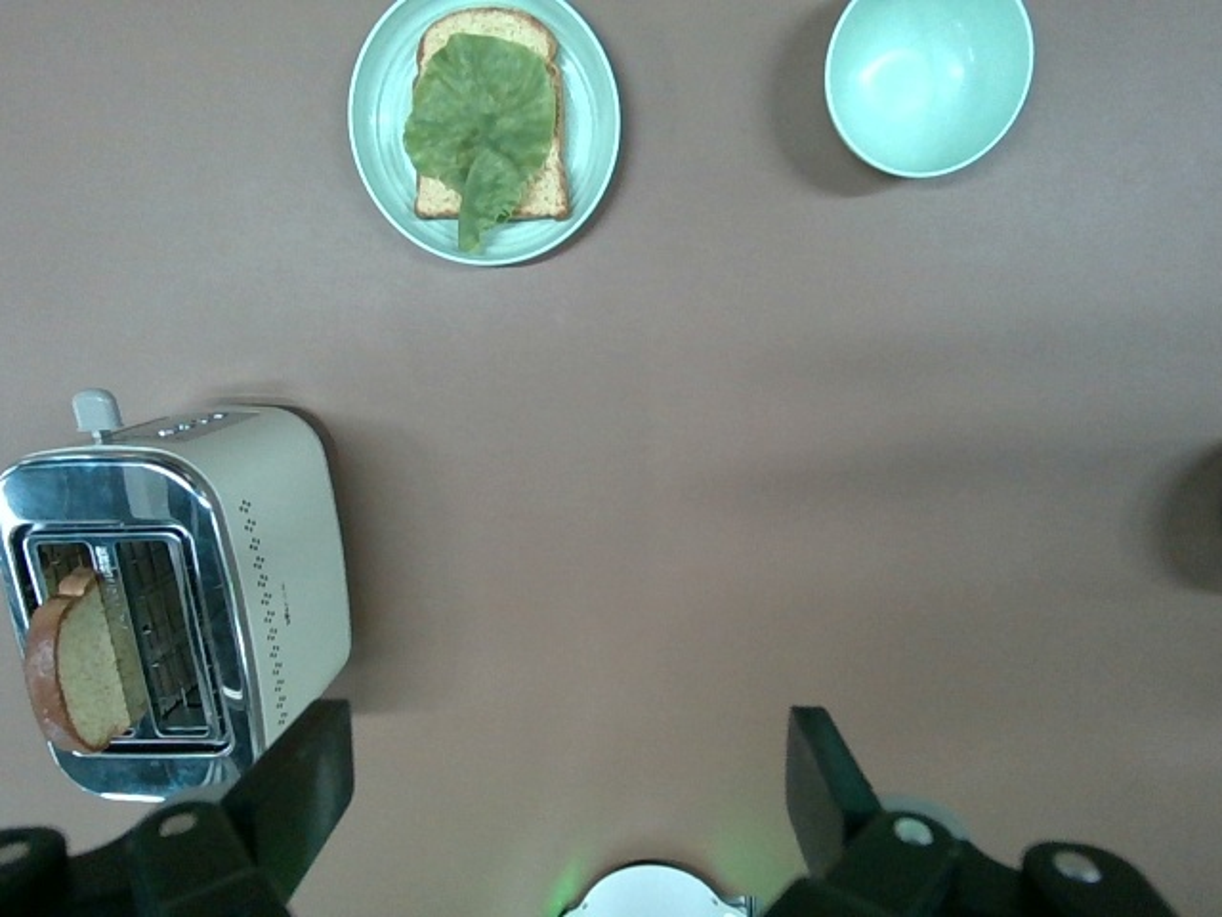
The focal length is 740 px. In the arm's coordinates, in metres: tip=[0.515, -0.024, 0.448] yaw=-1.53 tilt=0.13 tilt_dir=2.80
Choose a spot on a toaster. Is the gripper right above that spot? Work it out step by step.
Toaster: at (184, 593)
Spot straight below the gripper: (631, 427)
Gap right in the picture ≈ -0.284 m
Gap up in the picture ≈ -0.078 m
Picture right, in the arm's axes = (cos(yaw), sin(yaw)) = (cos(-1.53), sin(-1.53)) = (0.041, -0.999)
Picture up, in the arm's axes = (-sin(yaw), cos(yaw)) = (0.999, 0.041)
Move = gap right * picture right + gap up * picture up = -0.284 * (0.041, -0.999) + (-0.078) * (0.999, 0.041) = (-0.090, 0.281) m
Goal = tip + move = (0.515, -0.024) + (-0.090, 0.281) = (0.425, 0.257) m
Length of the move = sqrt((-0.090)^2 + 0.281^2) = 0.295 m
Lined up (within 0.02 m)? 0.295 >= 0.02, so no
